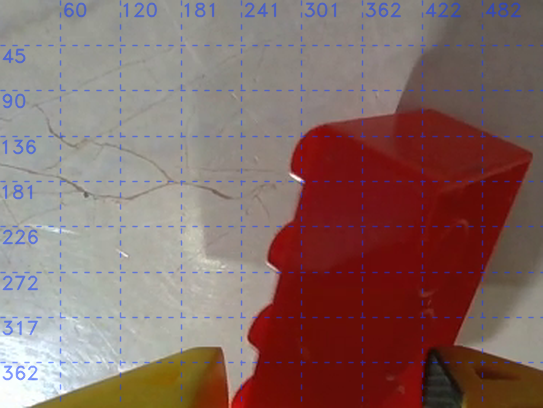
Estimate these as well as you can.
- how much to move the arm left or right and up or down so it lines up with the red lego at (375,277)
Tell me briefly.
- Adjust 6mm to the right and 28mm up.
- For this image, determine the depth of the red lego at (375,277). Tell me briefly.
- I'd say 72mm.
